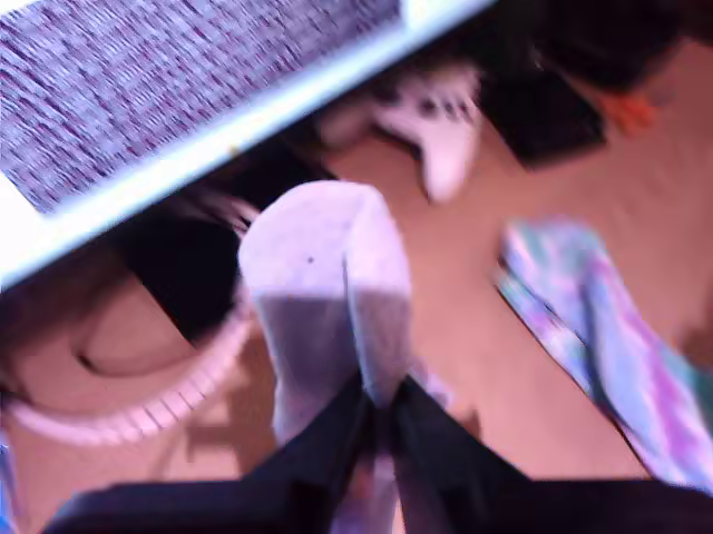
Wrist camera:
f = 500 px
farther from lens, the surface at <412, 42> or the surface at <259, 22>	the surface at <412, 42>
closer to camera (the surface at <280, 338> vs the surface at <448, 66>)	the surface at <280, 338>
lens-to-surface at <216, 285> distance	16.3 in
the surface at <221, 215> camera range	17.4 in
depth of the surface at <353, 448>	3.6 in
